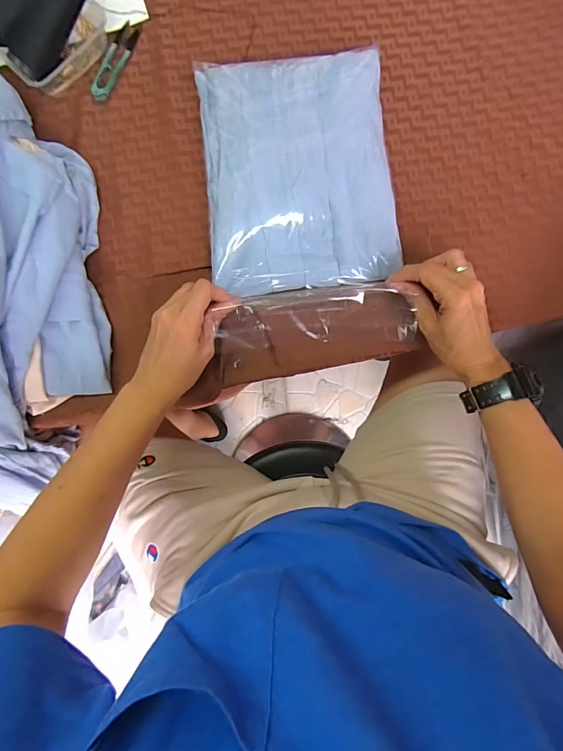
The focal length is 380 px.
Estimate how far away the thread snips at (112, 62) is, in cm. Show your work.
Edges: (130, 25), (97, 101)
Real size ≈ 9.9 cm
Apparent size = √((130 - 97)² + (101 - 25)²) = 83 px
Distance = focal length · real size / apparent size = 380 · 9.9 / 83 = 45.3 cm
